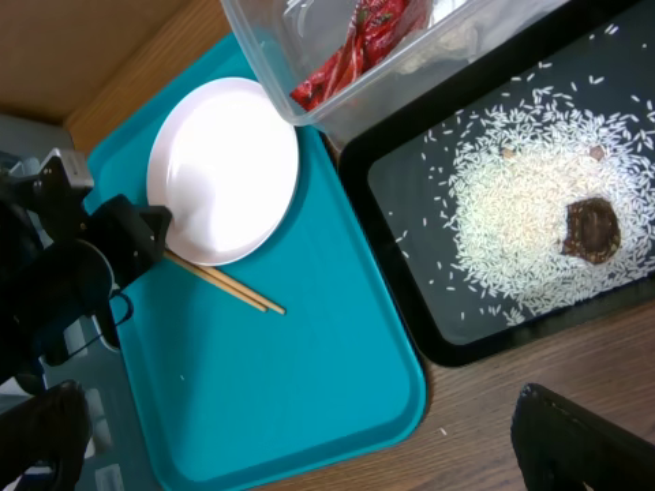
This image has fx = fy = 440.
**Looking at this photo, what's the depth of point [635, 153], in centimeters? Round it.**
30 centimeters.

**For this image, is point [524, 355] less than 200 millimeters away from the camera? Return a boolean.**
False

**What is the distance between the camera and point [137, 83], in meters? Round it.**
0.52 meters.

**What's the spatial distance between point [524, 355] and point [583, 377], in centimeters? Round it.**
4 centimeters.

